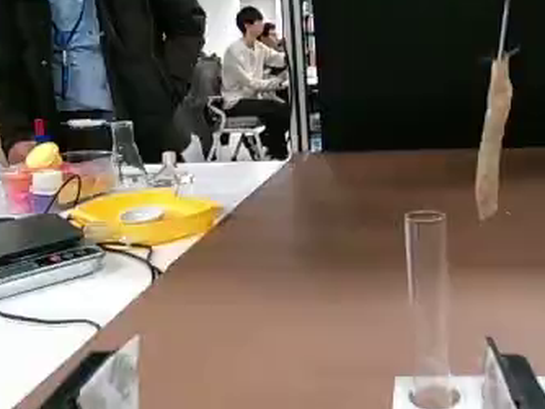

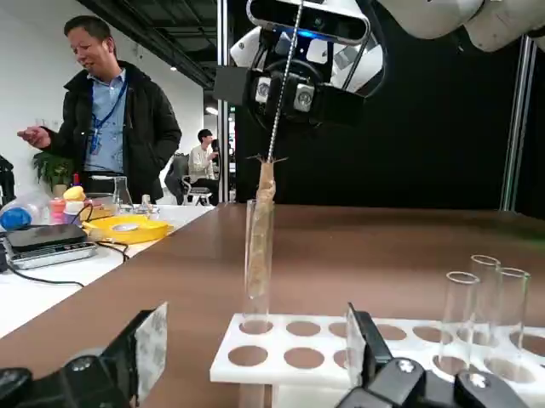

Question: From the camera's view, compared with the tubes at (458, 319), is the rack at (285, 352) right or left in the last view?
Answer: left

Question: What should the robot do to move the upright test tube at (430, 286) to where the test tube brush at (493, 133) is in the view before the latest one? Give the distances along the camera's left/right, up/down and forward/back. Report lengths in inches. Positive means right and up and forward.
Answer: +2.9, +3.0, +7.7

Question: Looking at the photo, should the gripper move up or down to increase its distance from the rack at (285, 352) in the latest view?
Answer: up

